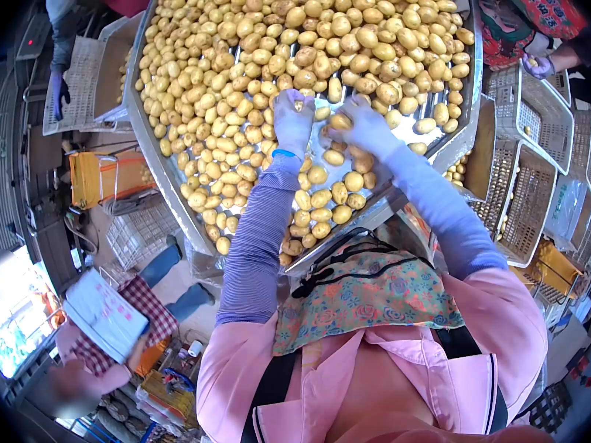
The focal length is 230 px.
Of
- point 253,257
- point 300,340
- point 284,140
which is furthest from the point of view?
point 284,140

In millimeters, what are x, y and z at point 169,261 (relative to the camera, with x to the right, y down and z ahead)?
(-1067, 340, 1691)

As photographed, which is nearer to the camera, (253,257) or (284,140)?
(253,257)

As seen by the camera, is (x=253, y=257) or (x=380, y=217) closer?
(x=253, y=257)

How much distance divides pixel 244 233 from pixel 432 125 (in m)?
0.463

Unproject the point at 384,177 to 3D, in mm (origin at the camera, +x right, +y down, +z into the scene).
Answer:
(214, -106, 510)

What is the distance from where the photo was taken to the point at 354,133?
39.1cm

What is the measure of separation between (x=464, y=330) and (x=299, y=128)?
38.3 cm

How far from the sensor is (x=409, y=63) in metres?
0.348

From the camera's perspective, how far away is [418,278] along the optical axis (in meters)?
0.256

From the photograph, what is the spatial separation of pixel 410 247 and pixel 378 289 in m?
0.237

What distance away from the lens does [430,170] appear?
33.6cm

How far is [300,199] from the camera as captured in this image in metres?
0.551

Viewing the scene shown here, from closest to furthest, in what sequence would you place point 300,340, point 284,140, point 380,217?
1. point 300,340
2. point 284,140
3. point 380,217

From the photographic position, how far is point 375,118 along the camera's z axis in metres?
0.374

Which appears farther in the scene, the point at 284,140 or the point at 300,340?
the point at 284,140

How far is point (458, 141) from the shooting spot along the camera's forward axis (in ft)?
1.279

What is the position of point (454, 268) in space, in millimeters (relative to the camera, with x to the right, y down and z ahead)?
(236, 71, 272)

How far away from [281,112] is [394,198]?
302mm

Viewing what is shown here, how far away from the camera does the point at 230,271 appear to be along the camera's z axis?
330mm

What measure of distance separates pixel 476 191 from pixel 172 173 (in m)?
1.073

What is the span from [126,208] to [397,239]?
1213 millimetres

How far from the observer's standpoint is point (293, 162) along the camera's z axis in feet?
1.256
